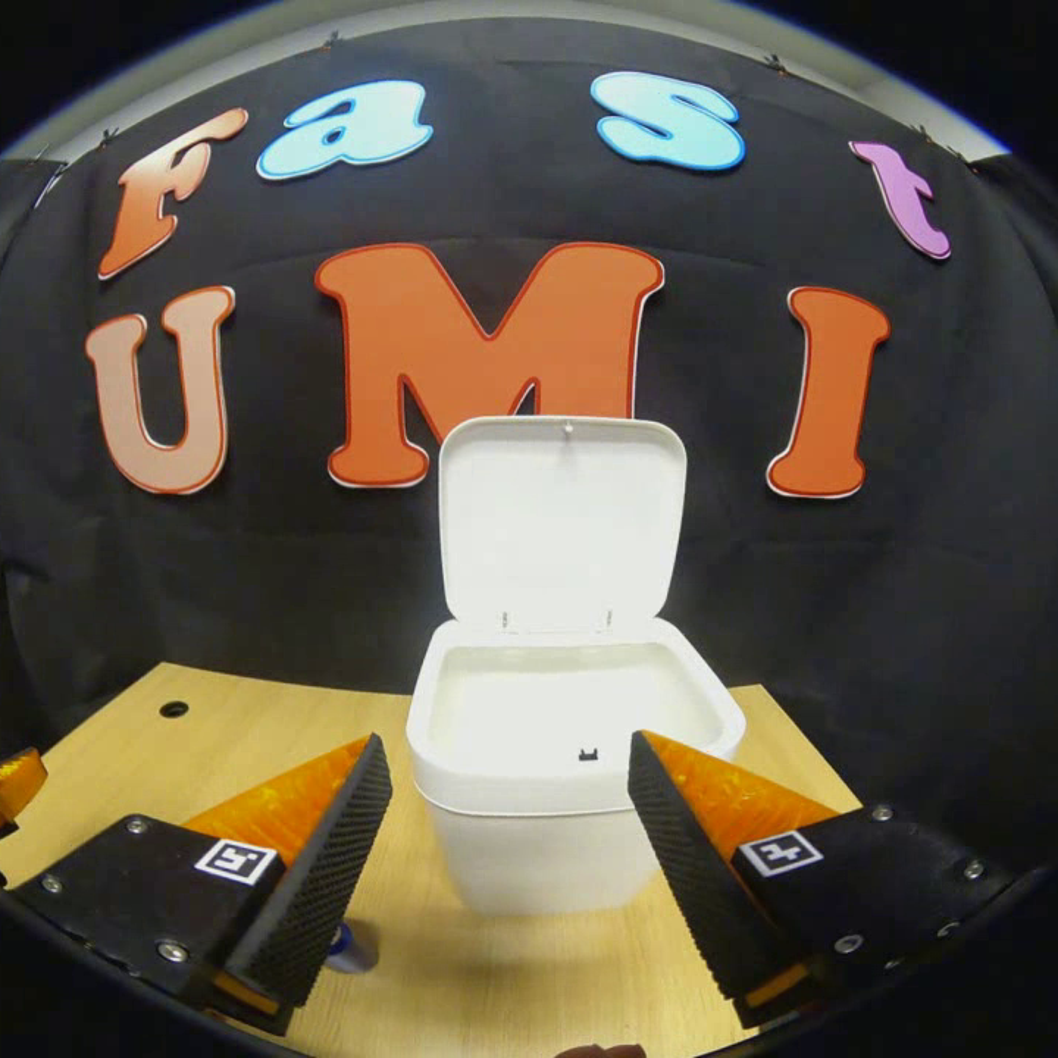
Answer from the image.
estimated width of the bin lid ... 19.2 centimeters
